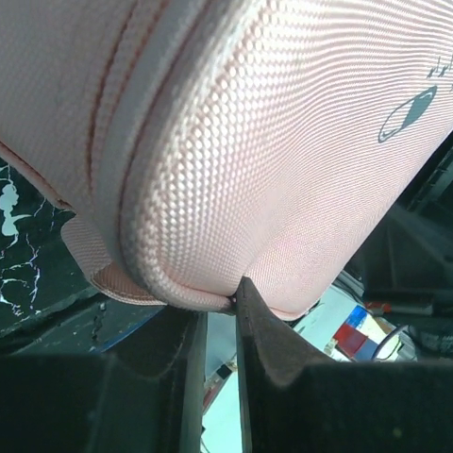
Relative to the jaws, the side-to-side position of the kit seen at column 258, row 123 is 9mm right.
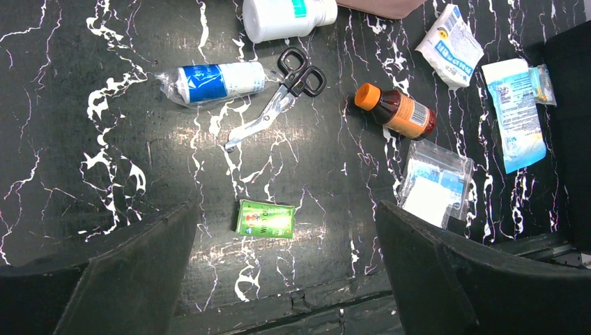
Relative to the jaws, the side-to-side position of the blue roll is 66mm left.
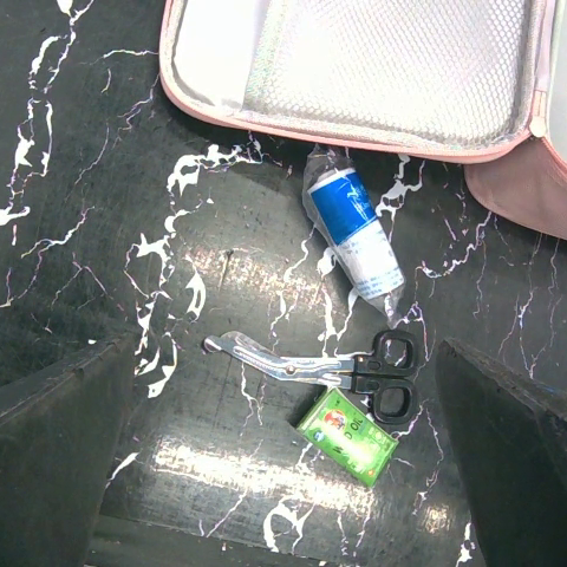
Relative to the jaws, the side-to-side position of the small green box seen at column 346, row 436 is 36mm right.
